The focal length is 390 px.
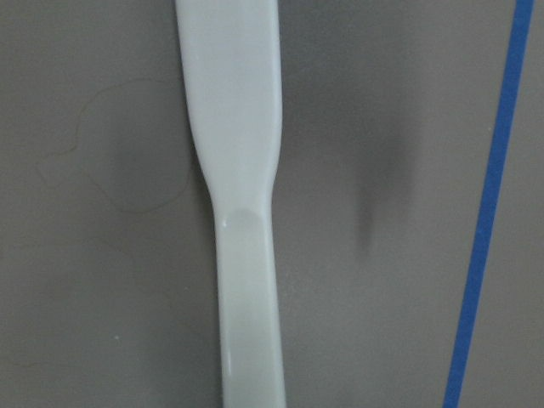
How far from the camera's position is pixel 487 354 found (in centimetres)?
24.5

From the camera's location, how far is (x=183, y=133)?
0.208 m

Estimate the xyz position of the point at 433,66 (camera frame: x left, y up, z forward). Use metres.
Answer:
(-0.086, 0.074, 0.212)

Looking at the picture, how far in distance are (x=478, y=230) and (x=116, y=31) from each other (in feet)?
0.741

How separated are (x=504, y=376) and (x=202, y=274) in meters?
0.201

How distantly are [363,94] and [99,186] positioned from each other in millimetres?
149

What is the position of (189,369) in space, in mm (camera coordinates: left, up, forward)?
(49, -98, 231)

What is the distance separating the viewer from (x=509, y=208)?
0.753 feet

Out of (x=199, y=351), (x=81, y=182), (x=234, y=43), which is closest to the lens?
(x=234, y=43)

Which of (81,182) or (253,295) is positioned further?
(81,182)

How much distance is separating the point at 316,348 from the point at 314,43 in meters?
0.173

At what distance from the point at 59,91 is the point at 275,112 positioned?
0.382 ft

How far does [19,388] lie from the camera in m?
0.224

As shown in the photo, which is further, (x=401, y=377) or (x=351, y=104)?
(x=401, y=377)

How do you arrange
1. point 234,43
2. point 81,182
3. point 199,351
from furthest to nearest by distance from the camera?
point 199,351 → point 81,182 → point 234,43

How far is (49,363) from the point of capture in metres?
0.223

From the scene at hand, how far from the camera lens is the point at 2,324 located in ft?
0.714

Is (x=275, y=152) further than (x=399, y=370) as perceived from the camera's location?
No

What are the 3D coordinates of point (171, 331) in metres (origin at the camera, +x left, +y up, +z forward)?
(0.058, -0.074, 0.226)

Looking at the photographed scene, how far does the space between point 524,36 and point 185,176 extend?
20.0 centimetres

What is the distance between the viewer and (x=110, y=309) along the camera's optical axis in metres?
0.221

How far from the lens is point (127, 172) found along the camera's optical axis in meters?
0.209

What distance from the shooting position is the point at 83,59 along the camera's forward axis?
0.650 ft
